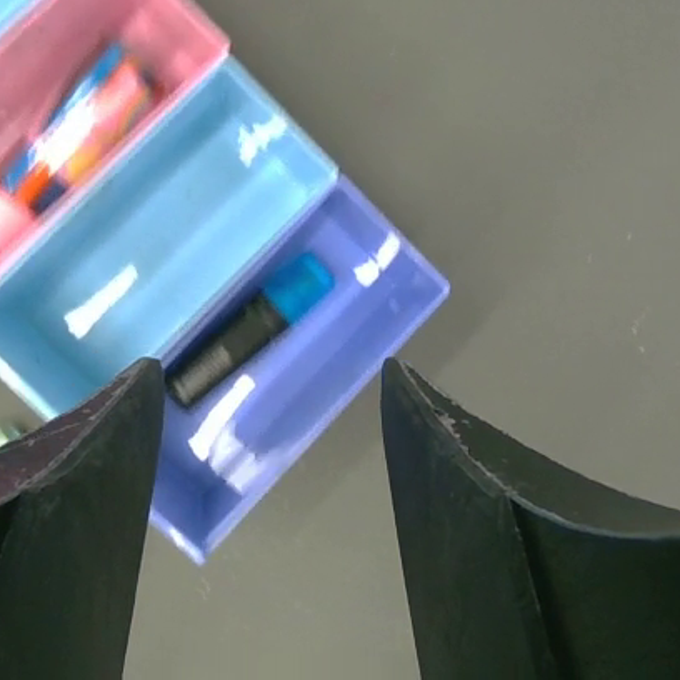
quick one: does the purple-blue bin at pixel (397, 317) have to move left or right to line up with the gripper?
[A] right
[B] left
B

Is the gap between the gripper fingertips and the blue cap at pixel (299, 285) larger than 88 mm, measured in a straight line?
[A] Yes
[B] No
A

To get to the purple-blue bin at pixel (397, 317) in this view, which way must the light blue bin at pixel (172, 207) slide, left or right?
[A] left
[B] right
B

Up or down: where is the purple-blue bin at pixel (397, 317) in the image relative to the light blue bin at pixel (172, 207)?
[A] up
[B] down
B

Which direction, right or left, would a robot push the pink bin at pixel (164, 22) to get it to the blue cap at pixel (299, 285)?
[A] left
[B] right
B

